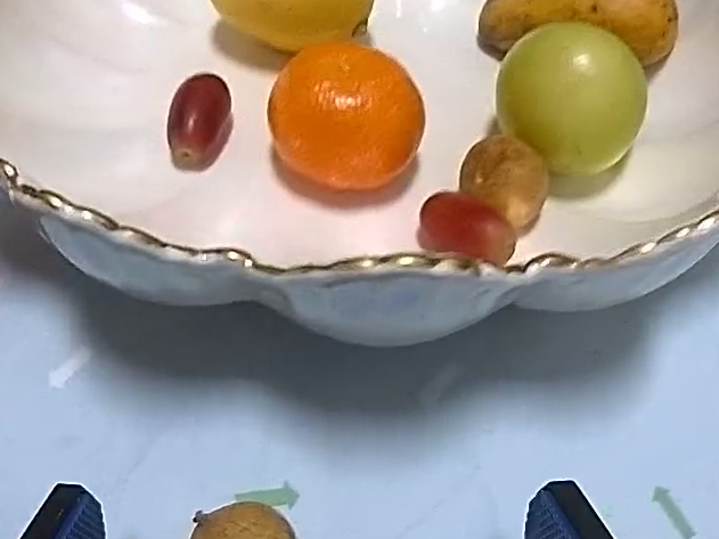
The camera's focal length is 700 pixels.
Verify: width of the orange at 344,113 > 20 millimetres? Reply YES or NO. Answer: YES
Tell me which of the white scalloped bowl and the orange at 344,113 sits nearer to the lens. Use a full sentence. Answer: Between the orange at 344,113 and the white scalloped bowl, the nearer to the camera turns out to be the orange.
